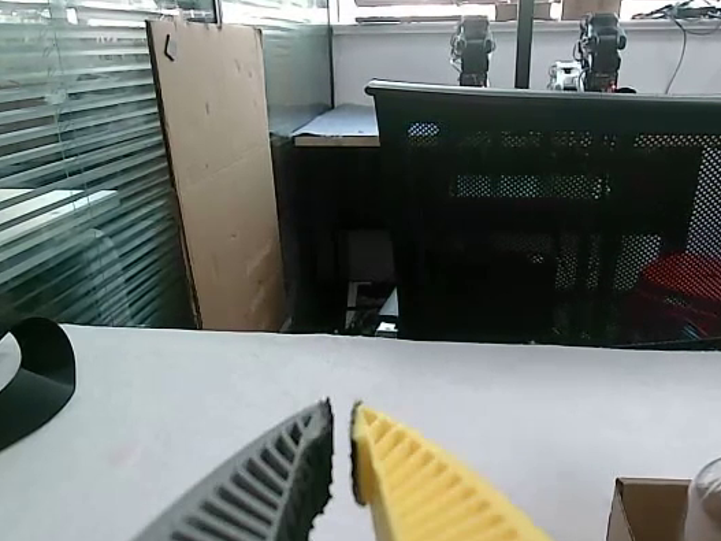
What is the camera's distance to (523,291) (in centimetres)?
71.4

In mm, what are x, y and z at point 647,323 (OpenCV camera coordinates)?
(329, 61, 705)

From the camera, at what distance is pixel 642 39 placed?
1.809 metres

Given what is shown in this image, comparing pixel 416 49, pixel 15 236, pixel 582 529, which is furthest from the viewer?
pixel 416 49

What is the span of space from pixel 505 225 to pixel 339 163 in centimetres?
98.9

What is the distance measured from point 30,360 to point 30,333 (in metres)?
0.020

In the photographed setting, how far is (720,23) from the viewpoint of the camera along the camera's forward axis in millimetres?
1751

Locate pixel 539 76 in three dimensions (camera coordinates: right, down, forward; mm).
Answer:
(496, -537, 1716)

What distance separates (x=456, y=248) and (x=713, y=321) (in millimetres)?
298

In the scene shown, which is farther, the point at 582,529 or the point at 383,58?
the point at 383,58

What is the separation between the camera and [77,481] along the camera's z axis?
36.4 centimetres

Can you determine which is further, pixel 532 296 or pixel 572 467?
pixel 532 296

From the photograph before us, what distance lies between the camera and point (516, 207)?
2.201 ft

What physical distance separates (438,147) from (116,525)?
47.1 cm

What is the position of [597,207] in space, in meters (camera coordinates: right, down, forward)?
(0.253, -0.067, 0.658)

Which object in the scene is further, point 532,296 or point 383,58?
point 383,58

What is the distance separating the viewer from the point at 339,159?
5.299 feet

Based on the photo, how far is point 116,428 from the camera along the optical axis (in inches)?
16.00

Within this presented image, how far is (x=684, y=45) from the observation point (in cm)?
180.3

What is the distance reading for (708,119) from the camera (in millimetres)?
610

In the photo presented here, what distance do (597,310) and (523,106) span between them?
25.3cm

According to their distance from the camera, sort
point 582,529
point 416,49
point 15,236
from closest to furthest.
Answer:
point 582,529
point 15,236
point 416,49

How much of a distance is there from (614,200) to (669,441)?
0.336 m
